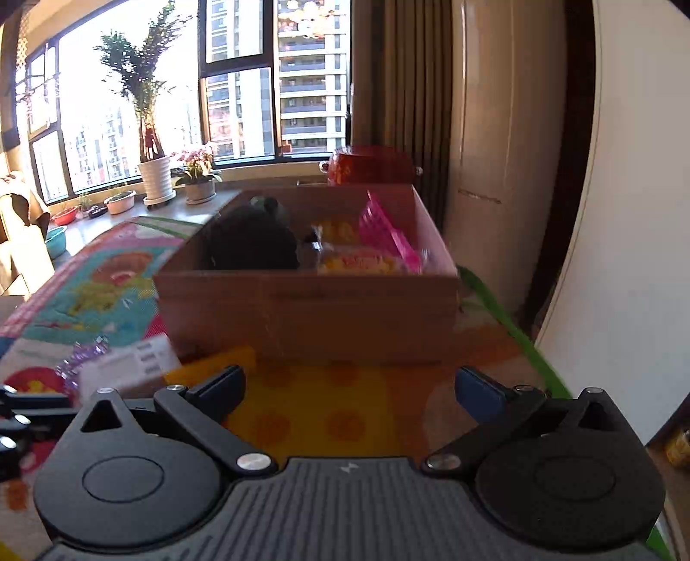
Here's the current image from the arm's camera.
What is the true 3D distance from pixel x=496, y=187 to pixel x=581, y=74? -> about 48.6 cm
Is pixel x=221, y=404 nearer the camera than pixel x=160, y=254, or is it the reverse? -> pixel x=221, y=404
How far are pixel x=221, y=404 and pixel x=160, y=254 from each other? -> about 33.6 cm
